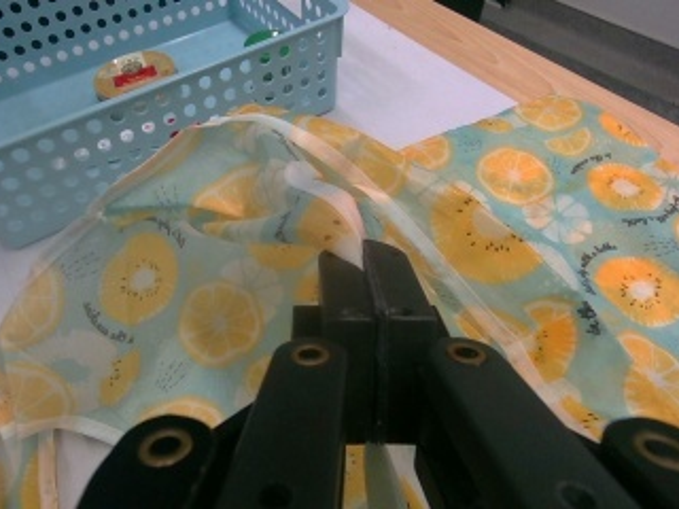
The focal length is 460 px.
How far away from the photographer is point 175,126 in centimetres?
30.1

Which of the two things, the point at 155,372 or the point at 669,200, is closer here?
the point at 155,372

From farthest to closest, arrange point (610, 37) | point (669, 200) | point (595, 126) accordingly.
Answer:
point (610, 37) → point (595, 126) → point (669, 200)

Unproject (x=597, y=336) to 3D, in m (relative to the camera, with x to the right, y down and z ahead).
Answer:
(0.128, 0.041, 0.234)

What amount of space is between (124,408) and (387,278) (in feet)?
0.63

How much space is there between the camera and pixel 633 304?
265 millimetres

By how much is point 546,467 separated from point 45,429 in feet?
0.82

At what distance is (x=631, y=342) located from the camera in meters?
0.25

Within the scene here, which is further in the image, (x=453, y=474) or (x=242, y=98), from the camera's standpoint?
(x=242, y=98)

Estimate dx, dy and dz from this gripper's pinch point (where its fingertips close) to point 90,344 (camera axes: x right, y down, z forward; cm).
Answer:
(-12.2, 3.4, 9.9)

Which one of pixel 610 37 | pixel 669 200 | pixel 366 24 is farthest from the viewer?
pixel 610 37

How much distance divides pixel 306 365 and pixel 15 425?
22.8cm

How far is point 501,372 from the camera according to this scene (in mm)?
69

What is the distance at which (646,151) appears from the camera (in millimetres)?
333

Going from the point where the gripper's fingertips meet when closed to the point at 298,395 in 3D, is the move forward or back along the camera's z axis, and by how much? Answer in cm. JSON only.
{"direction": "back", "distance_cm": 5.0}

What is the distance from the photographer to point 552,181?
0.32 meters

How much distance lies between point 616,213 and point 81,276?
31.1 centimetres

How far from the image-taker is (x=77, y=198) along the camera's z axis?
0.30 m

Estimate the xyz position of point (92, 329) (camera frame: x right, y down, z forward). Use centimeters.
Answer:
(-11.6, 3.5, 20.9)

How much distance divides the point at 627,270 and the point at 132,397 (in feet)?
0.94

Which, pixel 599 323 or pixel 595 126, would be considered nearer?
pixel 599 323

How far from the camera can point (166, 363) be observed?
23.3 cm

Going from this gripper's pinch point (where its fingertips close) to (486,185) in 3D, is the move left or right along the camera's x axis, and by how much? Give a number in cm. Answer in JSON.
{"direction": "right", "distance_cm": 9.7}

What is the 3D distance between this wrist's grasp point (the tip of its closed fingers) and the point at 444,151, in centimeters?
24.9

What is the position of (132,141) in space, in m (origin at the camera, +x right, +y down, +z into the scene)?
(-0.135, -0.074, 0.293)

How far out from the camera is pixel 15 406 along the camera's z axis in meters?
0.22
